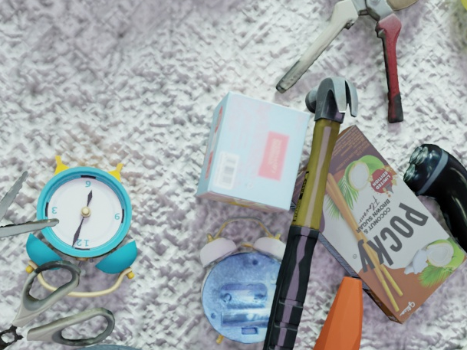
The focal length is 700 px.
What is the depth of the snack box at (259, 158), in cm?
66.4
